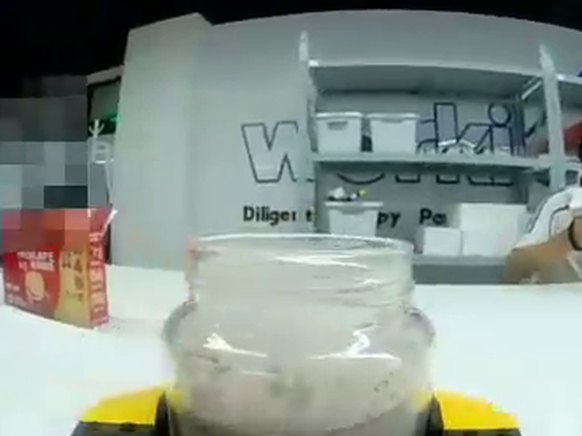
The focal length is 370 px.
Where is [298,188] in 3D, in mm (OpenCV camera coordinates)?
(57, -215, 2685)

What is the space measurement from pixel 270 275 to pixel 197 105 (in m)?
2.92

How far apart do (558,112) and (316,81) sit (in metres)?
1.54

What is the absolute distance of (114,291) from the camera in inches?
29.72

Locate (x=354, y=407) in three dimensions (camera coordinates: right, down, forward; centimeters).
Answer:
(1.4, 4.1, 7.2)

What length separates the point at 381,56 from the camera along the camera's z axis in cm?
255.3

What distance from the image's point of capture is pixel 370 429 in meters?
0.07

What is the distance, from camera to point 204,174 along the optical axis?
284.1 cm

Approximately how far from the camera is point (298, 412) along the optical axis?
0.231 feet

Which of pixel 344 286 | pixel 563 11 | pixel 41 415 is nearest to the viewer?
pixel 344 286

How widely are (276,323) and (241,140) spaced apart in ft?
9.17

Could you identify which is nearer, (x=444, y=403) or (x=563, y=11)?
(x=444, y=403)

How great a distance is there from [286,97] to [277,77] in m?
0.18

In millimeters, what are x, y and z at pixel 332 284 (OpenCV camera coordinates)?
(9, 14, 78)

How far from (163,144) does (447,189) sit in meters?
2.11

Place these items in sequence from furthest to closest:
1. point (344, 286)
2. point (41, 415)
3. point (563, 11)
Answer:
point (563, 11)
point (41, 415)
point (344, 286)

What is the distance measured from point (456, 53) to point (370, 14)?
0.74 metres

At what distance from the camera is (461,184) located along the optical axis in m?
2.42

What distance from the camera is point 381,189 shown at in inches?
100.15

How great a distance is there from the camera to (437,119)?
8.061 feet

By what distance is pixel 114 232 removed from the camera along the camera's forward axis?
273.9cm

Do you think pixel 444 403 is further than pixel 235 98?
No

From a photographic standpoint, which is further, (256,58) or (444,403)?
(256,58)
